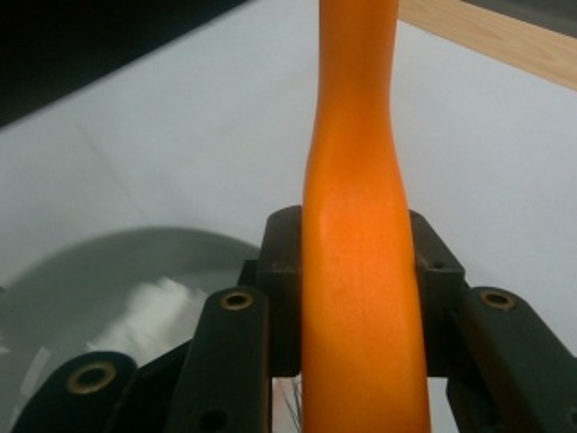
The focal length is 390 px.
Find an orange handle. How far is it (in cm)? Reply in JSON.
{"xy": [365, 383], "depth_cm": 6.6}
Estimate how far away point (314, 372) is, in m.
0.070
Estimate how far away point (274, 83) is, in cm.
33.6
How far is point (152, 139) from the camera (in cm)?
31.5
